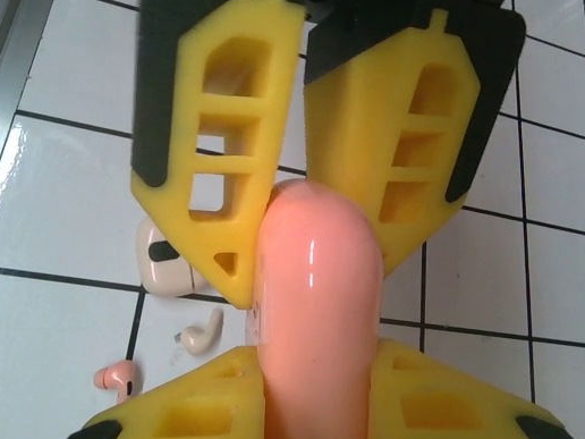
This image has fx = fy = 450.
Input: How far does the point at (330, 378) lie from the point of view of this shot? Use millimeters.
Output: 74 millimeters
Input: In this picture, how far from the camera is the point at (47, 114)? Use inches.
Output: 11.5 inches
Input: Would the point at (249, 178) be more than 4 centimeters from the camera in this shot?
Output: yes
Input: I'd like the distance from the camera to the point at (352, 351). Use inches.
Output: 2.9 inches
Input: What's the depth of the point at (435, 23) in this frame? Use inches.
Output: 3.0 inches
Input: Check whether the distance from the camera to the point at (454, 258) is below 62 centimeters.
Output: yes
